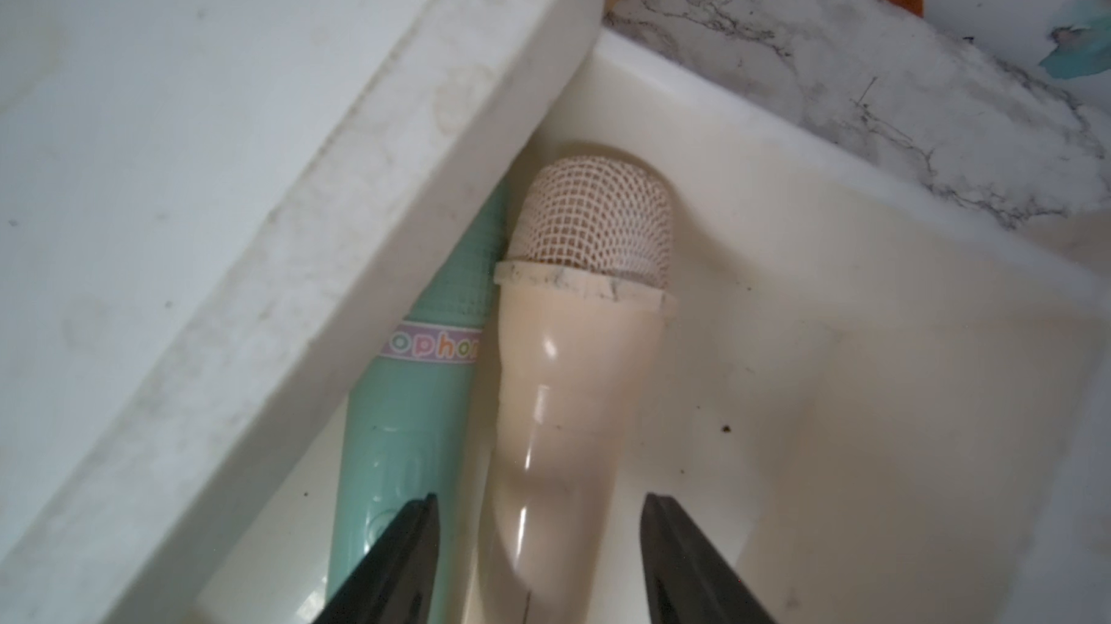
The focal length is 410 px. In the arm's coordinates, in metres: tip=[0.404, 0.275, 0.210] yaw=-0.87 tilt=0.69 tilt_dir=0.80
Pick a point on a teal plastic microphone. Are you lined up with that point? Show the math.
Teal plastic microphone: pixel (409, 395)
Spot straight below the gripper: (531, 522)
Error right in the image ≈ -0.031 m
Error up in the image ≈ 0.027 m
Image right, in the arm's axes = (cos(yaw), sin(yaw)) = (cos(-0.87), sin(-0.87)) = (0.645, -0.764)
Image up, in the arm's axes = (-sin(yaw), cos(yaw)) = (0.764, 0.645)
Move = error right * image right + error up * image up = -0.031 * (0.645, -0.764) + 0.027 * (0.764, 0.645) = (0.001, 0.041) m
New position = tip + move = (0.404, 0.275) + (0.001, 0.041) = (0.405, 0.316) m
Length of the move = sqrt(0.001^2 + 0.041^2) = 0.041 m
Lined up (within 0.02 m)? 0.041 >= 0.02, so no
